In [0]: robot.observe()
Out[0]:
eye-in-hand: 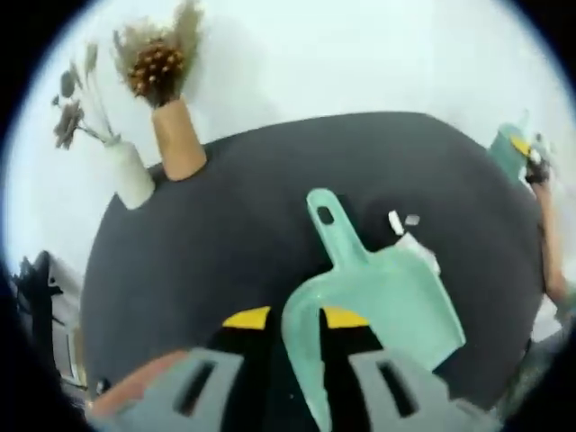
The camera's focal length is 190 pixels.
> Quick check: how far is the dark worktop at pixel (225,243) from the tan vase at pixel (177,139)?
20.6 centimetres.
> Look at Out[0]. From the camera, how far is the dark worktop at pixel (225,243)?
19.9 centimetres.
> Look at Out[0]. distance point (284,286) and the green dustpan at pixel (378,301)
8.2 centimetres.
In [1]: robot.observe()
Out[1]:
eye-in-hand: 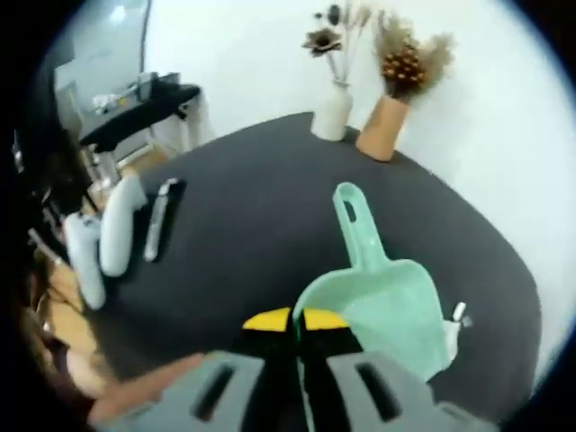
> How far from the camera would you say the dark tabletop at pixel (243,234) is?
19.3 centimetres.
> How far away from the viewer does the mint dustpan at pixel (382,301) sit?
12.6 centimetres.
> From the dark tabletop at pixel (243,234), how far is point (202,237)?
4.5 centimetres.
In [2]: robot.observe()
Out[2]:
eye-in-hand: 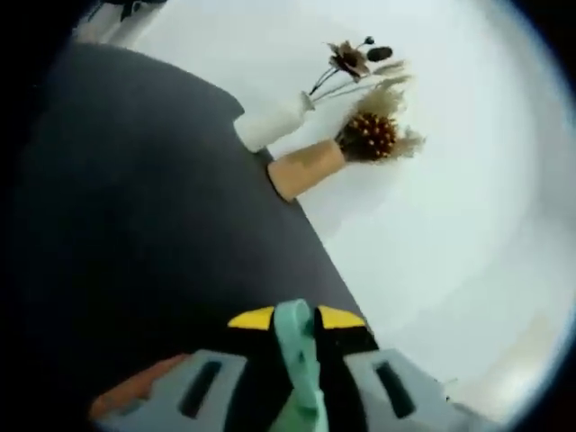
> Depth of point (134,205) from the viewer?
7.0 centimetres.
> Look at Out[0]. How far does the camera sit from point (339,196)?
23.9 centimetres.
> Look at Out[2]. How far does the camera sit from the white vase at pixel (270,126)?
28.3 centimetres.
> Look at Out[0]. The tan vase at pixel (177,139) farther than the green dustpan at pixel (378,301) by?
12.5 centimetres.
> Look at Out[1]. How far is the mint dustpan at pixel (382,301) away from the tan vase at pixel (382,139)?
33.3 centimetres.
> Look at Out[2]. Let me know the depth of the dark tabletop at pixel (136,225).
6.8 centimetres.
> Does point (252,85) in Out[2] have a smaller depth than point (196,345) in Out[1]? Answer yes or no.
No.
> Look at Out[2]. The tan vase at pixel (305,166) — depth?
33.4 centimetres.
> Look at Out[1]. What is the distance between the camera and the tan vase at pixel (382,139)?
34.2 centimetres.
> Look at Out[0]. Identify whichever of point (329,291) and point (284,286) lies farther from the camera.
Point (284,286).
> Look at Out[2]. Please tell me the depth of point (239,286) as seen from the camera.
12.7 centimetres.
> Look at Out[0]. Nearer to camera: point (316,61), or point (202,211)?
Point (202,211).
